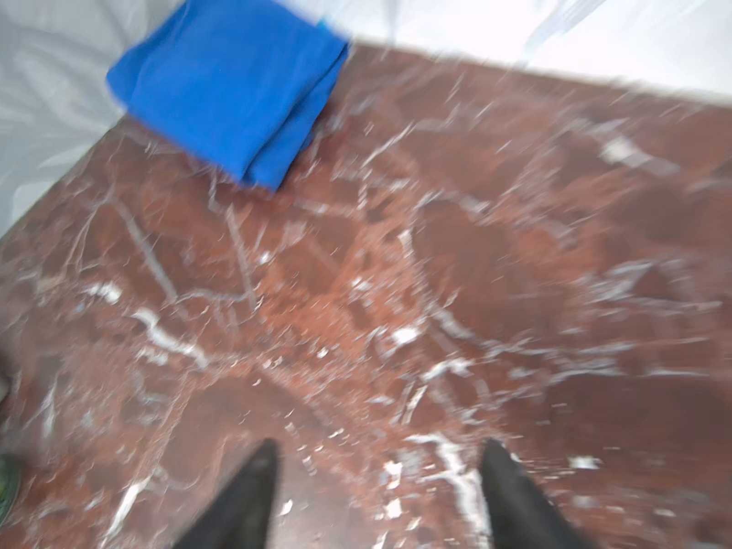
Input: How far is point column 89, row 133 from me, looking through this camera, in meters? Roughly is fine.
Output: around 0.55 meters
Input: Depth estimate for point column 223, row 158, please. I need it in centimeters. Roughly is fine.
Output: around 35 centimeters
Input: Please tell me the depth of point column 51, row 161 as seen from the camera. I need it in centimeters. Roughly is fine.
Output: around 52 centimeters
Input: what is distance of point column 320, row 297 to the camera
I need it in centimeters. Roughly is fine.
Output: around 31 centimeters
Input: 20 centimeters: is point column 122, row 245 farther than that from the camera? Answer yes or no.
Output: yes
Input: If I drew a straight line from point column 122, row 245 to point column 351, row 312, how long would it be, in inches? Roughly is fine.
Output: around 12 inches
